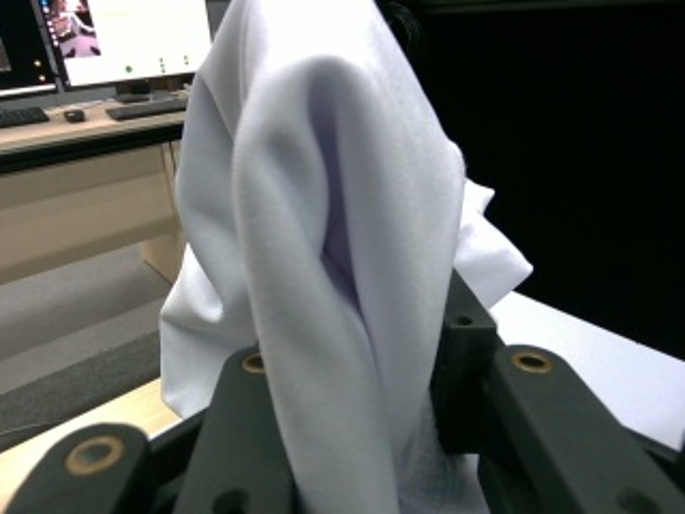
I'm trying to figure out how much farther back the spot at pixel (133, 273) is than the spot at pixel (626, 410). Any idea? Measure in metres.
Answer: 1.75 metres
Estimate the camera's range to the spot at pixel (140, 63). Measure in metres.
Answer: 1.81 metres
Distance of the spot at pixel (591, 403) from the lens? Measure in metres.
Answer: 0.07 metres
